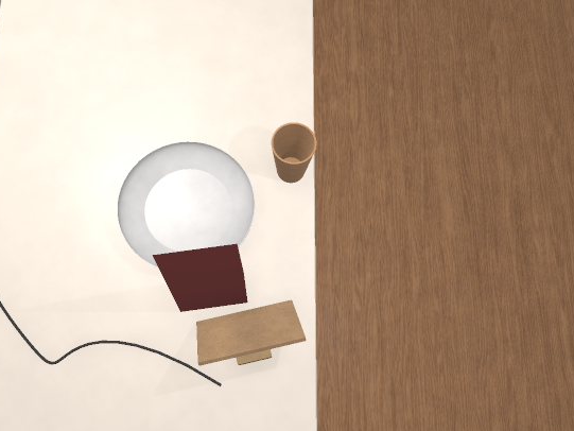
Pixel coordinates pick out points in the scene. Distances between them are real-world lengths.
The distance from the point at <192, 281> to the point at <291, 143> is 0.310 meters.
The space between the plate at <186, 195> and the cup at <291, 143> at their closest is 0.052 meters.
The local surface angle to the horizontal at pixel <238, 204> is 18°.
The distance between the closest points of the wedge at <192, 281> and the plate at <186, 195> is 0.007 meters.
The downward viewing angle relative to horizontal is 72°.
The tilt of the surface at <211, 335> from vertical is 41°.
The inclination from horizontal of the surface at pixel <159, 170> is 18°.
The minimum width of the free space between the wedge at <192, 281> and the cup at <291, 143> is 0.176 meters.
